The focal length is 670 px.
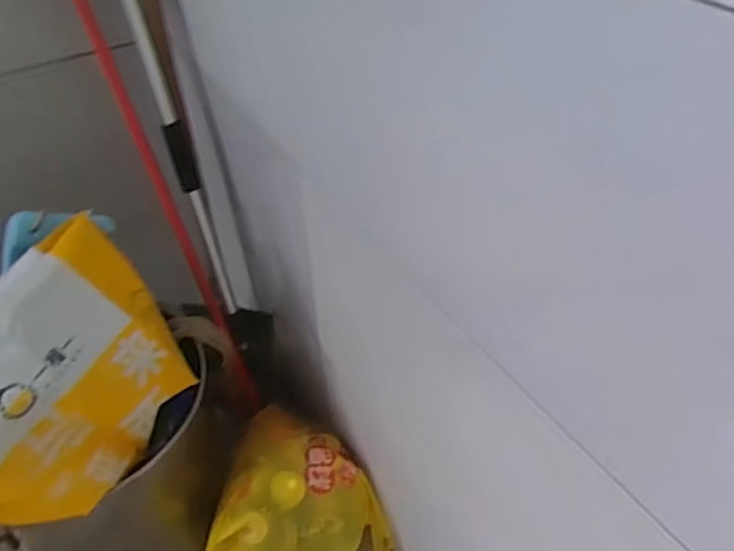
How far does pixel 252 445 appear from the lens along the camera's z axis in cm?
127.5

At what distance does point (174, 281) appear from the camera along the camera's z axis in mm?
2081

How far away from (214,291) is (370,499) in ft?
1.656

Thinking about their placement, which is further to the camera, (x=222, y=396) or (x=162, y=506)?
(x=222, y=396)

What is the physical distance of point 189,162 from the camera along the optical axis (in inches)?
49.16

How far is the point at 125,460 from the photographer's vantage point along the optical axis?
1005 mm

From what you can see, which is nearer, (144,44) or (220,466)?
(144,44)

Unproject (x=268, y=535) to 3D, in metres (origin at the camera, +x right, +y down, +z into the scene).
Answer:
(-0.158, 0.417, 1.077)

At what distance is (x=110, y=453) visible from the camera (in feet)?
3.274

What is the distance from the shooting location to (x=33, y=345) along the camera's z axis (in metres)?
0.946

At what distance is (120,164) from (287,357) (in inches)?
40.59

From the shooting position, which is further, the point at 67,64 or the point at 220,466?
the point at 67,64

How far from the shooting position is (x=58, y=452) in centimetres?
95.0

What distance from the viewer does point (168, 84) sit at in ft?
3.857

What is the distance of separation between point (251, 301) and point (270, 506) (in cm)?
57.6

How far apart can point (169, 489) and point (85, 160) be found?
1.188 m

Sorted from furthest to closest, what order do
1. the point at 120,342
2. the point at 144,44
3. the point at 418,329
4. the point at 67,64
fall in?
the point at 67,64 > the point at 144,44 > the point at 120,342 > the point at 418,329

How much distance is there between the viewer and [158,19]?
3.770ft

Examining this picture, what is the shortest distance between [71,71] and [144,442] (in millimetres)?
1441

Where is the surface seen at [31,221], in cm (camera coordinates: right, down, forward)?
(-52.3, -8.4, 104.6)

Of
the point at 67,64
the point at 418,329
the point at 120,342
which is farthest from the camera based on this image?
the point at 67,64

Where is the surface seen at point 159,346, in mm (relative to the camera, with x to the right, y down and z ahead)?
(-316, 108, 1024)

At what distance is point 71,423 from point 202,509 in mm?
410
